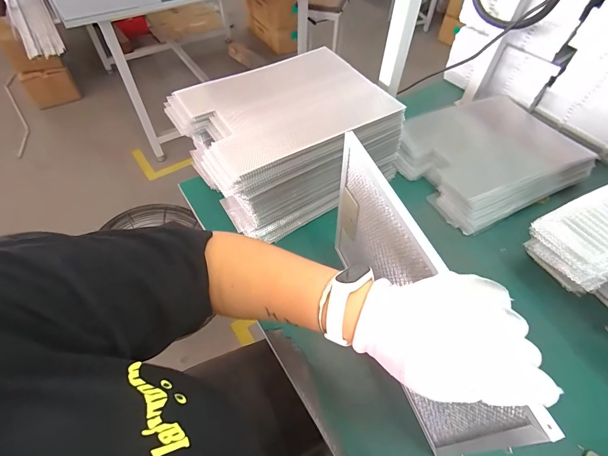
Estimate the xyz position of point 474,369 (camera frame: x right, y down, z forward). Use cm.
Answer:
(12.6, 10.4, 24.5)

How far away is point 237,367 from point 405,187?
1.677 ft

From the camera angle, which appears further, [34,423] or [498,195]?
[498,195]

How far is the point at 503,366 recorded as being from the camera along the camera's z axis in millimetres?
237

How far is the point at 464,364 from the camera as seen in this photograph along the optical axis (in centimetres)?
24.8

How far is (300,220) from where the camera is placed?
2.061 ft

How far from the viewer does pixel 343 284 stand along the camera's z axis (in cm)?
29.1

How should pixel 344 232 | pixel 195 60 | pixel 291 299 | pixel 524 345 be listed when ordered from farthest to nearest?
pixel 195 60 → pixel 344 232 → pixel 291 299 → pixel 524 345

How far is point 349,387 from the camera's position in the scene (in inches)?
19.77

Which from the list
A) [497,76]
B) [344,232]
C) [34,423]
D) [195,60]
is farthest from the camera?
[195,60]

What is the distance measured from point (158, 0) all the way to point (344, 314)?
61.20 inches

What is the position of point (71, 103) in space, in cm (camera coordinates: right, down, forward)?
(-140.2, -75.2, 201.1)

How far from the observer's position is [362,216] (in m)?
0.46

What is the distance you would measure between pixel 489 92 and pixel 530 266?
0.49 meters

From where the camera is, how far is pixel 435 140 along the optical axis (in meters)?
0.71

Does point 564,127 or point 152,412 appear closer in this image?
point 152,412

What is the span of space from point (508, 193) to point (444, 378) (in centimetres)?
48.8

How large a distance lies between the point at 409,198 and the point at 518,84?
1.386 ft

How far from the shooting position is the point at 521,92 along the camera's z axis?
80.4 centimetres

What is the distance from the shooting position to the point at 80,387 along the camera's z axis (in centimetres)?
21.2

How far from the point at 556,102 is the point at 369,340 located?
826 mm

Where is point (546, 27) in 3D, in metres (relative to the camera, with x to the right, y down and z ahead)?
(0.519, -0.430, 0.715)
